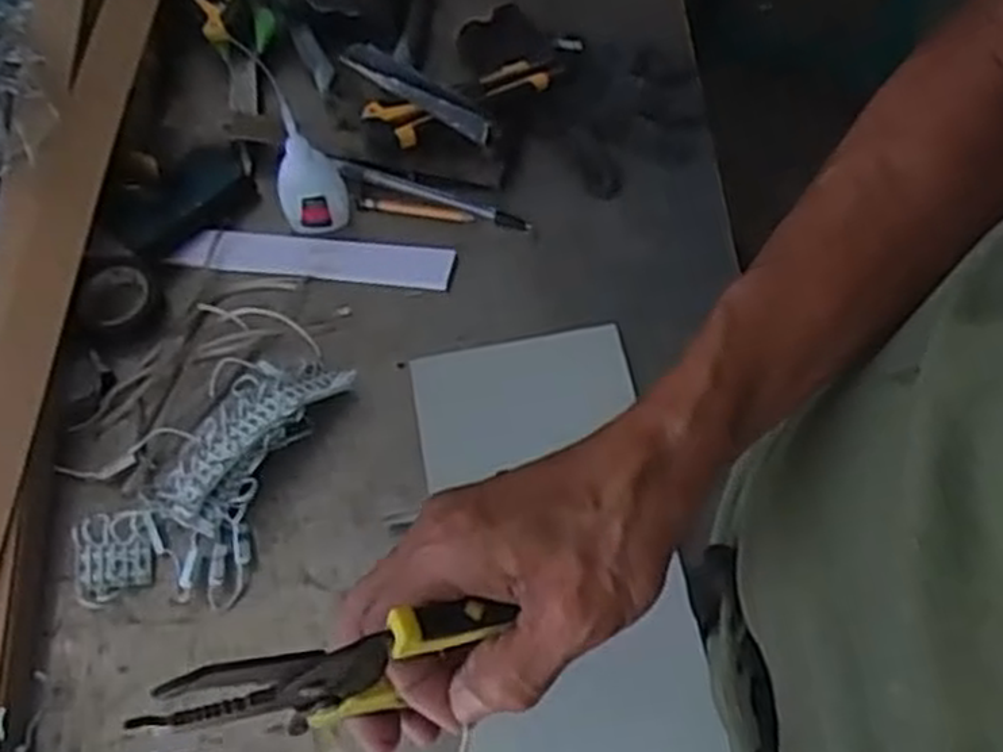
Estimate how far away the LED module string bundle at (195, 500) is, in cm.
62.0
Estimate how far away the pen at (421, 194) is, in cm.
72.3
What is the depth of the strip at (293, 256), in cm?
70.9
